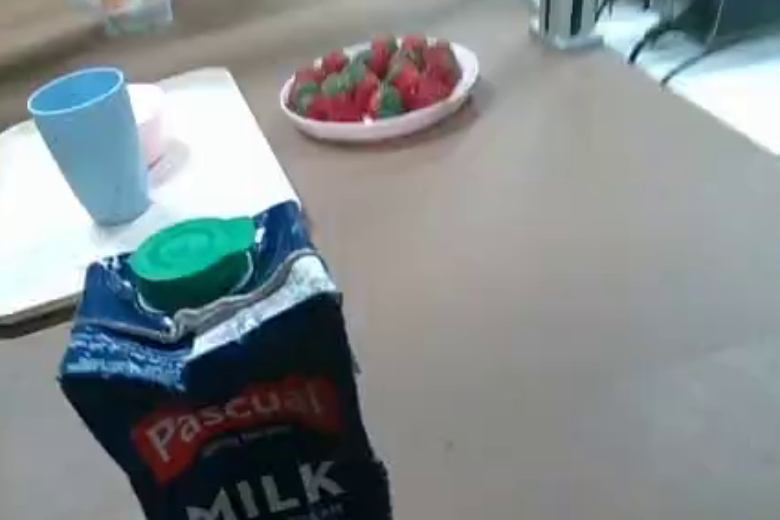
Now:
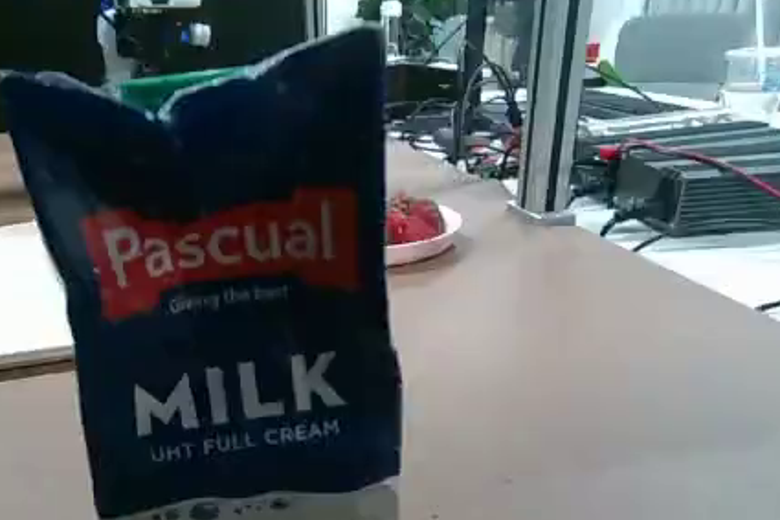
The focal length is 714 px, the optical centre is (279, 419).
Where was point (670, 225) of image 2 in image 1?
[708, 39]
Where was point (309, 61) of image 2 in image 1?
[281, 322]
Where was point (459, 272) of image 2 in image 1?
[479, 133]
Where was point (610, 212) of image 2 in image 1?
[644, 21]
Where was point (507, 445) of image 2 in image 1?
[516, 361]
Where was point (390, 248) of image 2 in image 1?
[403, 118]
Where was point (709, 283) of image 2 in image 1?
[740, 121]
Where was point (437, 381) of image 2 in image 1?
[453, 288]
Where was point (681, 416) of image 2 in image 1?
[684, 311]
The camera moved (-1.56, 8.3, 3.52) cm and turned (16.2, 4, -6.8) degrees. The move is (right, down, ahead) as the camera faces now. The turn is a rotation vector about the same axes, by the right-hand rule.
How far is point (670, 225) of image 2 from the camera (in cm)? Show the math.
Same point in image 1: (708, 39)
Lens distortion: small
Without the rotation = (708, 39) rotated by (-16.2, -4, 6.8) degrees = (634, 320)
Parallax in y = 320 − 225 = 95 px
Pixels from centre = 320 − 419 = -99 px
Depth = (focal length × move down − pixels from centre × move ahead) / parallax = (714 × 8.3 − (-99) × 3.52) / 95 = (5926.2 − (-348.48)) / 95 = 6274.68 / 95 = 66.0 cm
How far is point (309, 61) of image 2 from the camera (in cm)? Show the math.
Same point in image 1: (281, 322)
Lens distortion: small
Without the rotation = (281, 322) rotated by (-16.2, -4, 6.8) degrees = (230, 523)
Parallax in y = 523 − 61 = 462 px
Pixels from centre = 523 − 419 = 104 px
Depth = (focal length × move down − pixels from centre × move ahead) / parallax = (714 × 8.3 − 104 × 3.52) / 462 = (5926.2 − 366.08) / 462 = 5560.12 / 462 = 12.0 cm
